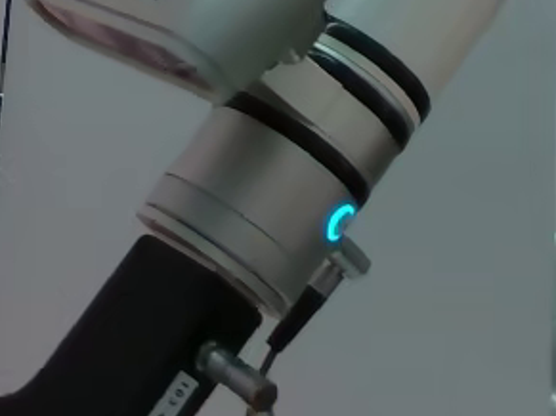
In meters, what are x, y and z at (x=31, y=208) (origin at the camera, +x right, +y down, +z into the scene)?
(-0.179, 0.001, 0.844)

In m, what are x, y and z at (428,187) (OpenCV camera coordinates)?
(0.101, -0.014, 0.781)

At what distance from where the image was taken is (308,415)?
0.782m

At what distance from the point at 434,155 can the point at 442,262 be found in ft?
0.235

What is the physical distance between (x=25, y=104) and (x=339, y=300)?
27.5cm

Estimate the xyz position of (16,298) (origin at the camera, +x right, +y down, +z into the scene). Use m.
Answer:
(-0.188, 0.065, 0.838)

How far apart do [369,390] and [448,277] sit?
9.0cm

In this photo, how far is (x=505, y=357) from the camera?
0.758m

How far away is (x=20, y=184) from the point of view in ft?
2.783

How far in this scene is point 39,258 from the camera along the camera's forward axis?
0.838m

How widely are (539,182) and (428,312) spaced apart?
11.2 cm

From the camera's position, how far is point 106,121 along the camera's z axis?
2.751 ft

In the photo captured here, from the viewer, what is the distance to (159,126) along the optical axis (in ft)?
2.720

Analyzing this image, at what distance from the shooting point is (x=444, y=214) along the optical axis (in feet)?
2.550

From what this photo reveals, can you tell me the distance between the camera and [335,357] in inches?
30.79

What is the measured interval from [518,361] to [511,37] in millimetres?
214

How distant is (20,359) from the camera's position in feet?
2.731

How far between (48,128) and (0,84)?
0.171 ft
